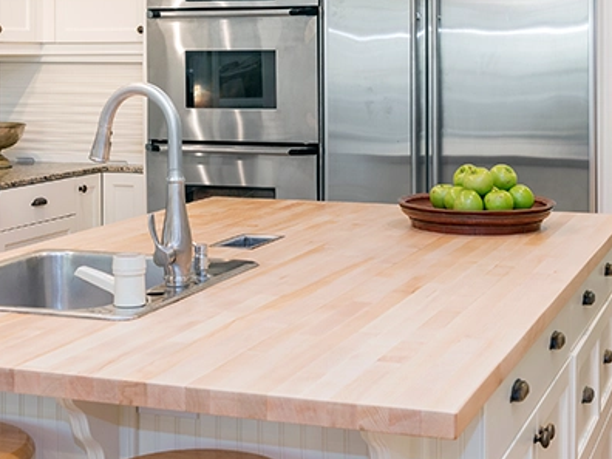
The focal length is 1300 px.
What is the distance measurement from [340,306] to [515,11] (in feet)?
8.06

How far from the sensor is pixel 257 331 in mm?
2087

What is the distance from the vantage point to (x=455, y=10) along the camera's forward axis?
4575 millimetres

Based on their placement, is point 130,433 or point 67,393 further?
point 130,433

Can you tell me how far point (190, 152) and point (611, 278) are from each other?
2135mm

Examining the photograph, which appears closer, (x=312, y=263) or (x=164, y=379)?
(x=164, y=379)

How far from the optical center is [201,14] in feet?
16.4

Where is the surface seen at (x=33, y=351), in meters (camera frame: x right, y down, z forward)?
(-0.40, 0.18, 1.92)

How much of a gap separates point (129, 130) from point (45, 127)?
1.34 ft

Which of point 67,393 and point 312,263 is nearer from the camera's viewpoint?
point 67,393

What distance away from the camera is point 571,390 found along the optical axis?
2773mm

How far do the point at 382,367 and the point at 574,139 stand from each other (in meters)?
2.79

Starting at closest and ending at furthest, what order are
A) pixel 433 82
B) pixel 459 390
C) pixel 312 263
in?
pixel 459 390
pixel 312 263
pixel 433 82

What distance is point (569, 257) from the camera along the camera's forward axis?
2.84m

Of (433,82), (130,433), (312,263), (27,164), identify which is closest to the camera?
(130,433)

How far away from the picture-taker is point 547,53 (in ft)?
14.7

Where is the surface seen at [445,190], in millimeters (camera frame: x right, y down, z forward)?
(354, -98, 3302)

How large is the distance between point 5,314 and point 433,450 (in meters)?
0.75

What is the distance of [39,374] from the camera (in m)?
1.81

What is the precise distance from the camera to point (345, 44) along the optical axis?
4737 millimetres

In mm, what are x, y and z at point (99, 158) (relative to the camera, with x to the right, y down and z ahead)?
(-367, -127, 2312)

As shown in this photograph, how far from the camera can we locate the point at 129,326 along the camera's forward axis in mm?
2117

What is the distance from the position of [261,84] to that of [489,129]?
907 mm
